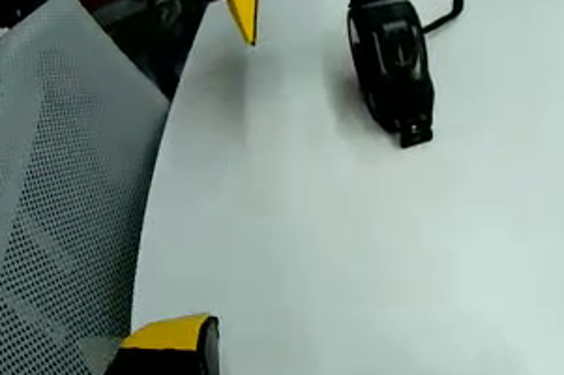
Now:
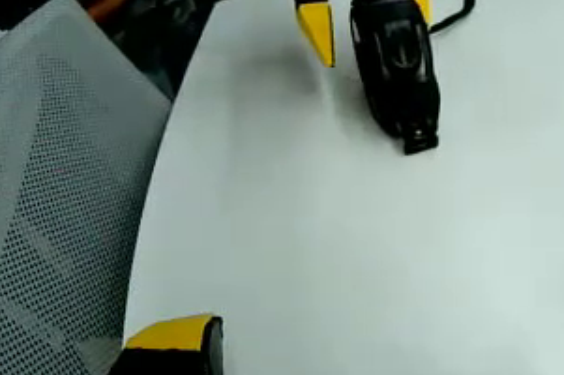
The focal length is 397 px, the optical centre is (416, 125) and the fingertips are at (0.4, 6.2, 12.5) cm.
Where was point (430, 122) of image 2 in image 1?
[424, 117]
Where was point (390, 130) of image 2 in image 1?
[387, 125]
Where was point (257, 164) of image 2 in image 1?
[255, 161]
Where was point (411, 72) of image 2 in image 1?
[407, 70]
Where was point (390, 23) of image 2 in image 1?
[388, 24]
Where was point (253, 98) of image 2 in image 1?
[252, 97]
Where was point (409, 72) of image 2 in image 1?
[406, 70]
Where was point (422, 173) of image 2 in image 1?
[416, 169]
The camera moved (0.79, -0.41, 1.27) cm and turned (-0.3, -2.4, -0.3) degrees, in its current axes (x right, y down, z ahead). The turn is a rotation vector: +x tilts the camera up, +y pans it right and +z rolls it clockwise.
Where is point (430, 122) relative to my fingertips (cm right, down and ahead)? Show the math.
In image 1: (424, 117)
Lens distortion: small
With the camera's turn undone = (424, 117) rotated by (0.3, 2.4, 0.3) degrees = (441, 115)
Shift in x = 441 - 430 = 11 px
Pixels from centre = 441 - 416 = 25 px
Depth = (focal length * move right - pixels from centre * move ahead) / shift = (397 * 0.79 - 25 * 1.27) / 11 = (313.63 - 31.75) / 11 = 281.88 / 11 = 25.6 cm
Right of the camera = (x - centre x) * depth / focal length = (430 - 416) * 25.6 / 397 = 0.9 cm
Down from the camera = (y - centre y) * depth / focal length = (122 - 125) * 25.6 / 397 = -0.2 cm
From the fingertips = (right, down, depth) - fingertips = (0.9, -0.2, 25.6) - (0.4, 6.2, 12.5) = (0.5, -6.4, 13.1) cm
If I closed now, would that point be between the fingertips? no
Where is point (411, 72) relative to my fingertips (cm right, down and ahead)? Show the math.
In image 1: (407, 70)
Lens distortion: small
With the camera's turn undone = (407, 70) rotated by (0.3, 2.4, 0.3) degrees = (424, 68)
Shift in x = 424 - 411 = 13 px
Pixels from centre = 424 - 416 = 8 px
Depth = (focal length * move right - pixels from centre * move ahead) / shift = (397 * 0.79 - 8 * 1.27) / 13 = (313.63 - 10.16) / 13 = 303.47 / 13 = 23.3 cm
Right of the camera = (x - centre x) * depth / focal length = (411 - 416) * 23.3 / 397 = -0.3 cm
Down from the camera = (y - centre y) * depth / focal length = (72 - 125) * 23.3 / 397 = -3.1 cm
From the fingertips = (right, down, depth) - fingertips = (-0.3, -3.1, 23.3) - (0.4, 6.2, 12.5) = (-0.7, -9.3, 10.8) cm
If I closed now, would that point be between the fingertips? no
